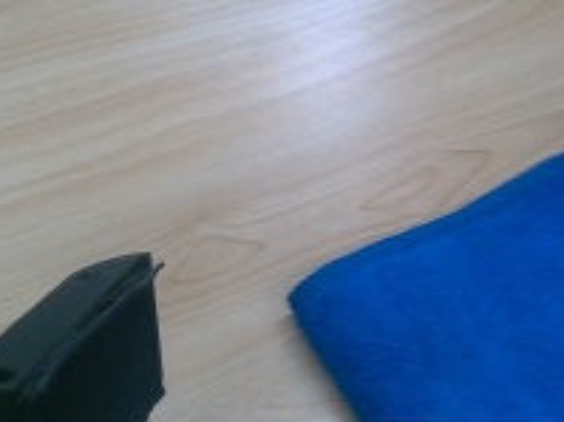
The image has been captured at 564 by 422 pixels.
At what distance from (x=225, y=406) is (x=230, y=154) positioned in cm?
9.6

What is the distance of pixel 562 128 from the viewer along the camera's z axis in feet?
0.810

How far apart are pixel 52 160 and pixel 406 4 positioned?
0.180m

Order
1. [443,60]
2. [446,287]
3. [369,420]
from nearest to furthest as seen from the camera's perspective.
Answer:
[369,420] → [446,287] → [443,60]

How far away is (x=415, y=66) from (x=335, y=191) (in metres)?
0.084

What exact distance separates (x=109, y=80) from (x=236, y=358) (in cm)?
13.2

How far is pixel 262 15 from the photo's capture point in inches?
11.24

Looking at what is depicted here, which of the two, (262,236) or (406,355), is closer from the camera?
(406,355)

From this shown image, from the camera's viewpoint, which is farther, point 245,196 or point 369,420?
point 245,196

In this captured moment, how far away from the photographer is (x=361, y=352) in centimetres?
16.8

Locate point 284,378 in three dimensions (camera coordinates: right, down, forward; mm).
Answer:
(1, 47, 172)

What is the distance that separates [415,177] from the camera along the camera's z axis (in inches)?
8.85

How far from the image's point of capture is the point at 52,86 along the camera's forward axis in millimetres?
248

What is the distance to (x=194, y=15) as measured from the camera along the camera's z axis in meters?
0.282

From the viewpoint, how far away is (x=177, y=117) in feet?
0.787

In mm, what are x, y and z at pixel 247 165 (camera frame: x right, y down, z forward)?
(-12, -16, 225)

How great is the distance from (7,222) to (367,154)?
125mm

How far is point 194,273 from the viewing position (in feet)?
0.637

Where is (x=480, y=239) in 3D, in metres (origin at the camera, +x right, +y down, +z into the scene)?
(0.066, 0.009, 0.199)

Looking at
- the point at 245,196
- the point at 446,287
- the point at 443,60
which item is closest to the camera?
the point at 446,287

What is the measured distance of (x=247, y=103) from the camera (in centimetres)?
24.7

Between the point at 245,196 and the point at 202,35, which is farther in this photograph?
the point at 202,35

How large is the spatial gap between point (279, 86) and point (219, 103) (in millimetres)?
26
